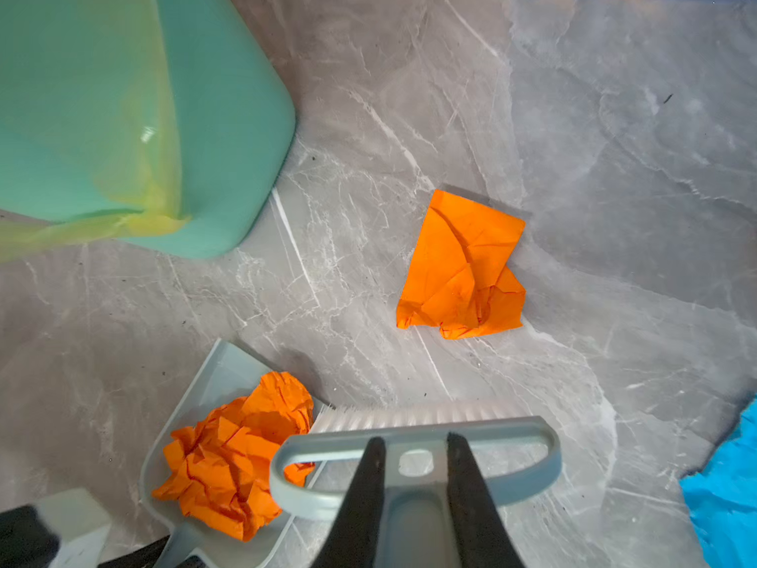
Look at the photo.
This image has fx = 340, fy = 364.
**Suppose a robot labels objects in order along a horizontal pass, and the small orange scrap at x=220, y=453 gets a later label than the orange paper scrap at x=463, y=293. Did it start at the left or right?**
Right.

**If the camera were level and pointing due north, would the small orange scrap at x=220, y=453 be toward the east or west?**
West.

